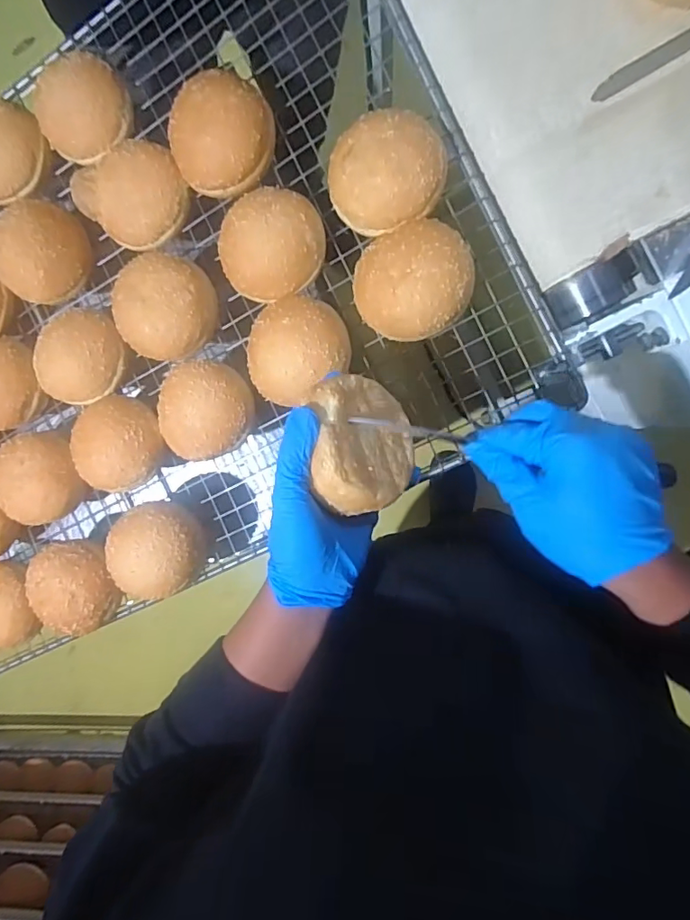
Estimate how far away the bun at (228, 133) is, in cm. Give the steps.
Edges: (220, 68), (220, 199)
Real size ≈ 11.4 cm
Apparent size = 199 - 68 = 131 px
Focal length ≈ 520 px
Depth = focal length * real size / apparent size = 520 * 11.4 / 131 = 45.3 cm
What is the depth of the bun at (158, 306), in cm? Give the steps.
Edges: (165, 252), (165, 361)
Real size ≈ 10.2 cm
Apparent size = 361 - 252 = 109 px
Depth = focal length * real size / apparent size = 520 * 10.2 / 109 = 48.7 cm
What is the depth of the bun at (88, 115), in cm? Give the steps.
Edges: (46, 65), (111, 149)
Real size ≈ 9.9 cm
Apparent size = sqrt((111 - 46)^2 + (149 - 65)^2) = 106 px
Depth = focal length * real size / apparent size = 520 * 9.9 / 106 = 48.6 cm
